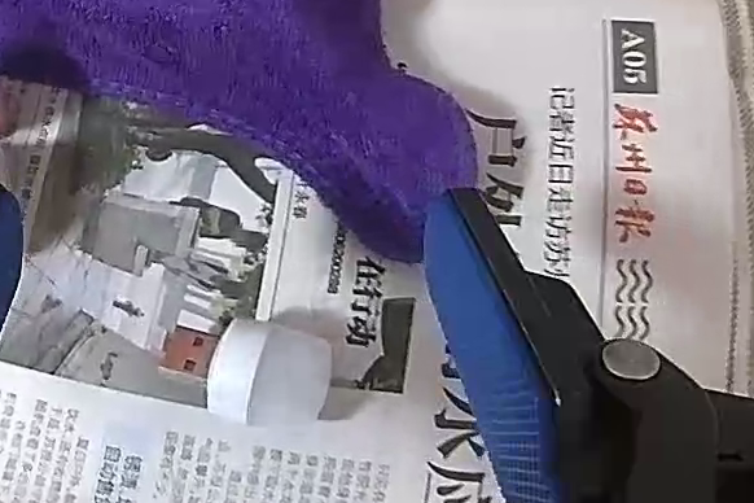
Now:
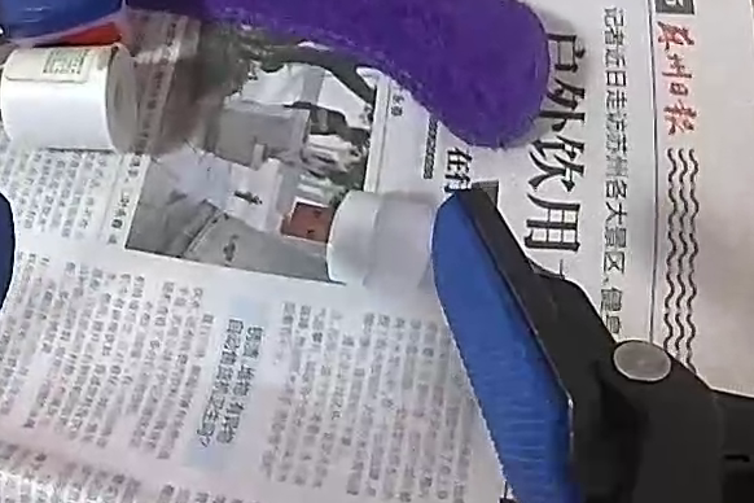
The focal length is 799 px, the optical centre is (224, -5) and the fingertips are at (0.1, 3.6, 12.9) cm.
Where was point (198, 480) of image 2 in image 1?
out of view
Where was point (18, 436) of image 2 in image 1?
out of view
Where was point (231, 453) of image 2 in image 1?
out of view
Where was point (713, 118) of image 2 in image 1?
[673, 222]
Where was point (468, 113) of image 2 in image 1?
[381, 218]
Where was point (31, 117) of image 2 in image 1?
out of view
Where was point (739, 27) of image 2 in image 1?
[710, 109]
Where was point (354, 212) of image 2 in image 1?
[241, 341]
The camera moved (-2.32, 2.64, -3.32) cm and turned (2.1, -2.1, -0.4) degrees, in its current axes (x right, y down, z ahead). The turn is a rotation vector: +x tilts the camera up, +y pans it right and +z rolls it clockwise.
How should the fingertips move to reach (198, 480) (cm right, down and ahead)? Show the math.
In image 1: out of view, so can't triangulate
Estimated depth ≈ 15.9 cm
Right of the camera ≈ -0.6 cm
Down from the camera ≈ 11.1 cm
Offset = (right, down, depth) − fingertips = (-0.6, 11.1, 15.9) − (0.1, 3.6, 12.9) = (-0.7, 7.5, 3.0) cm
Between the fingers? no
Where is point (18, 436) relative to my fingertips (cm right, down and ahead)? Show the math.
In image 1: out of view, so can't triangulate
Estimated depth ≈ 17.2 cm
Right of the camera ≈ -5.1 cm
Down from the camera ≈ 10.9 cm
Offset = (right, down, depth) − fingertips = (-5.1, 10.9, 17.2) − (0.1, 3.6, 12.9) = (-5.2, 7.3, 4.3) cm
Between the fingers? no
